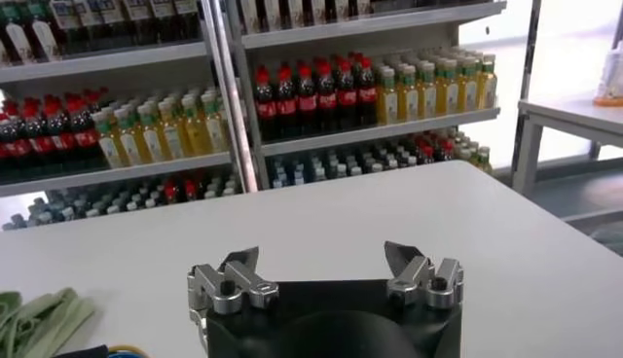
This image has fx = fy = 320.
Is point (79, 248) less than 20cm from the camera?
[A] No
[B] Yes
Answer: [A] No
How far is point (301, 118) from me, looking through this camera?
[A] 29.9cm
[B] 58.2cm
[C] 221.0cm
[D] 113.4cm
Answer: [D] 113.4cm
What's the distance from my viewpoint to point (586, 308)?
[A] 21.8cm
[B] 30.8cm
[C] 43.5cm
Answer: [B] 30.8cm
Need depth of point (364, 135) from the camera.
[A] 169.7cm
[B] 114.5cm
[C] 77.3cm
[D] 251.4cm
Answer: [B] 114.5cm
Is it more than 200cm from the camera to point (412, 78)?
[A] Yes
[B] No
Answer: [B] No
